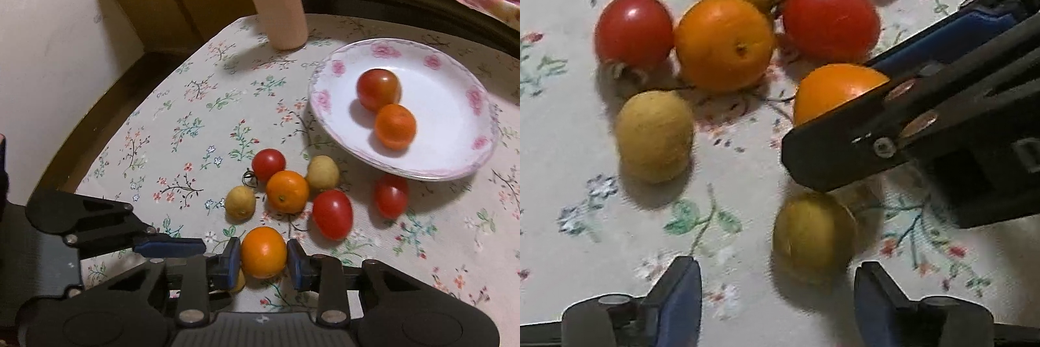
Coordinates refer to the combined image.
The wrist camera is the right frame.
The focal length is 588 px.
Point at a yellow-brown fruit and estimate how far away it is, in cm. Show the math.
Location: (813, 237)
Opposite edges: (772, 228), (857, 246)
Apparent size = √((857 − 772)² + (246 − 228)²) = 87 px
Physical size ≈ 2.4 cm
Depth = focal length × physical size ÷ apparent size = 588 × 2.4 ÷ 87 = 16.2 cm
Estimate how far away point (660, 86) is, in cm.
19.6
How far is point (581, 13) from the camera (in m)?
0.208
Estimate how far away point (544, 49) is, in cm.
19.9
